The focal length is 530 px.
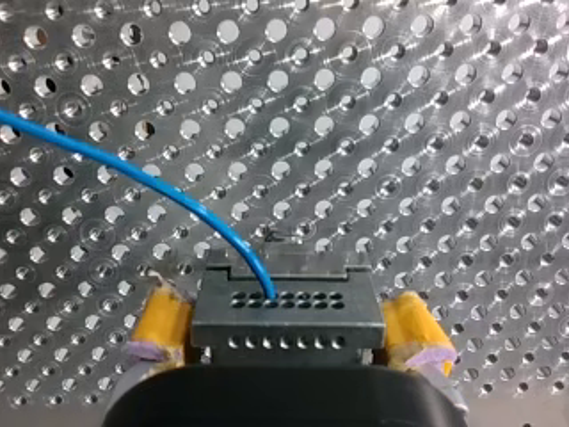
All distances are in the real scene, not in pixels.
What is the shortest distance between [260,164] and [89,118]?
0.258 ft

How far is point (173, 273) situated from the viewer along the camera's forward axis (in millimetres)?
272

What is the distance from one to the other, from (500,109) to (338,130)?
0.237ft

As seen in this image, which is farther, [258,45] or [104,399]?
[104,399]

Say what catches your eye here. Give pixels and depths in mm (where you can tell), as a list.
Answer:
- dark grey connector block (287, 321): 117 mm
- blue cable (123, 164)

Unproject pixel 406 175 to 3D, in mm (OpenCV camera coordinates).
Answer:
(57, -18, 254)

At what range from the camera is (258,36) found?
0.747 ft

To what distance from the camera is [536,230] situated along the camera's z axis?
0.266 metres

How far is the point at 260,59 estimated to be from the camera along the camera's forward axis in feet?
0.760

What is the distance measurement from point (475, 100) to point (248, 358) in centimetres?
17.4

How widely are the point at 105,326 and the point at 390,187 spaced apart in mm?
164

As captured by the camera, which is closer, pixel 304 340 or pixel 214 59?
pixel 304 340

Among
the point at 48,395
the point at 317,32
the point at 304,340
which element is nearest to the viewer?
the point at 304,340

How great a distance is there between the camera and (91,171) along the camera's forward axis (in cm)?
24.8

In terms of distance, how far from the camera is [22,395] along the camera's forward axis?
299 millimetres

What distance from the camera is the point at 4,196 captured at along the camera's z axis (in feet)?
0.838

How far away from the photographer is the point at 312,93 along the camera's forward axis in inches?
9.35

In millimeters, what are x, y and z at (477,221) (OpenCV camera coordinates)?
(94, 4, 263)
